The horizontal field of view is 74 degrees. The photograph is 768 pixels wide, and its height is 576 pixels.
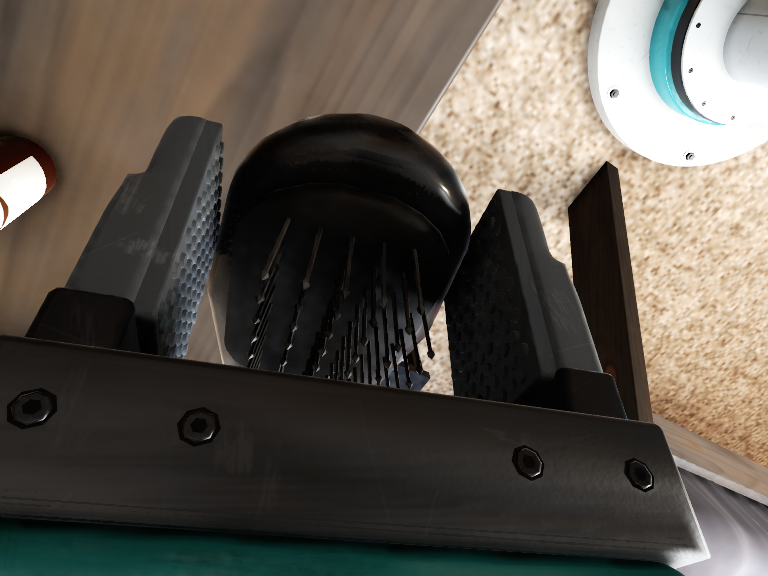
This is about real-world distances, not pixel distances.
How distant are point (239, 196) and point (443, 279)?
0.171ft

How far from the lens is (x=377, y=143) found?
10.3 cm

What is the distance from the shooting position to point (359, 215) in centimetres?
10.8

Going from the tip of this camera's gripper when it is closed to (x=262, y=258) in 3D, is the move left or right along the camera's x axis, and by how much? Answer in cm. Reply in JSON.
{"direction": "left", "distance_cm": 2.0}

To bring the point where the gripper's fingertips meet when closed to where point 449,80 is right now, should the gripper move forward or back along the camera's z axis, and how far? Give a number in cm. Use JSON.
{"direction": "forward", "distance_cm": 14.5}

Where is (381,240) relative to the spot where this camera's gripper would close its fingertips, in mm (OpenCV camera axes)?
(8, 8, -16)

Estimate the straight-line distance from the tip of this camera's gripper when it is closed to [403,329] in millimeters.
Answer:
35

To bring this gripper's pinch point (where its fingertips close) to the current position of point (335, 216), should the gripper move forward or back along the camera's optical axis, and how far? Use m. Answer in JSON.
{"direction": "back", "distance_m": 0.021}

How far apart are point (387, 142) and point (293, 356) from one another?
77 millimetres

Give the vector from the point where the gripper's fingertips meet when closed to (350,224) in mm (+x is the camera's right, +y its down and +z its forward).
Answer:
(1, 5, -20)

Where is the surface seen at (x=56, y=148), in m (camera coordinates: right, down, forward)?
(-0.177, -0.075, 0.273)

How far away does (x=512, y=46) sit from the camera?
100.1 centimetres

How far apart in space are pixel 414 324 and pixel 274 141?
62 mm

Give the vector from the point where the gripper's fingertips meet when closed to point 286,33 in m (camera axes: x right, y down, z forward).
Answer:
(-0.040, -0.110, 0.126)

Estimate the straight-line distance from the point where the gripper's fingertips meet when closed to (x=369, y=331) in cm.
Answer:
3.3

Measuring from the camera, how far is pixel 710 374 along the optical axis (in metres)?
1.54

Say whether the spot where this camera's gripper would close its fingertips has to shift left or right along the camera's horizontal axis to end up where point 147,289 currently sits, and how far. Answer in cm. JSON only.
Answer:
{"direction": "left", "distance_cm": 2.8}

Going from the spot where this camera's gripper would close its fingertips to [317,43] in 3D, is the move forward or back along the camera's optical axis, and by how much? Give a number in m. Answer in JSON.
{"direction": "forward", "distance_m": 0.129}

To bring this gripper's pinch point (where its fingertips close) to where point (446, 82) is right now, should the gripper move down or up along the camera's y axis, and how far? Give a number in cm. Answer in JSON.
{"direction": "up", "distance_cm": 9.3}

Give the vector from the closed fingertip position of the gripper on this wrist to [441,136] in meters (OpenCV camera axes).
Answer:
(0.131, -0.305, 0.951)
